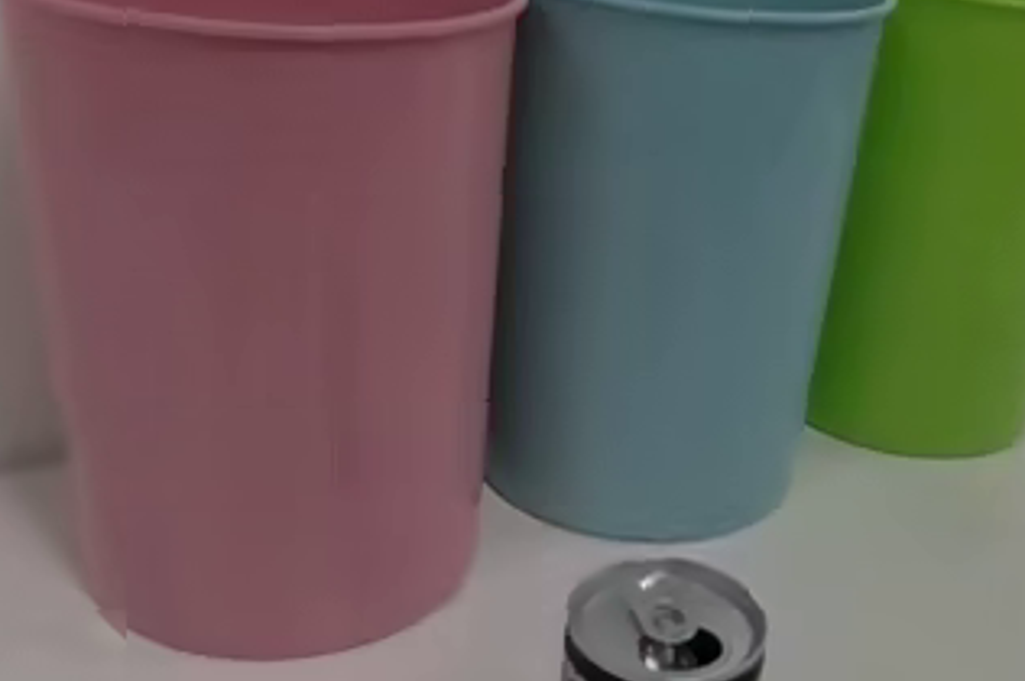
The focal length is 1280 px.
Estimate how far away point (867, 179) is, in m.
0.579
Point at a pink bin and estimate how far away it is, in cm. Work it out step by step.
Pixel: (267, 241)
Edge pixels: (42, 275), (491, 315)
Size in the image = sqrt((491 - 42)**2 + (315 - 275)**2) = 451 px
True size ~ 14.6 cm
Distance = focal length * true size / size in the image = 1280 * 14.6 / 451 = 41.4 cm
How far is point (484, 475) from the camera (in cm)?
56.5
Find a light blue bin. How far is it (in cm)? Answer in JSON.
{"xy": [679, 167], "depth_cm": 46.5}
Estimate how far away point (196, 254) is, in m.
0.380
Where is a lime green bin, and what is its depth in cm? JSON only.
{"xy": [987, 137], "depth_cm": 55.9}
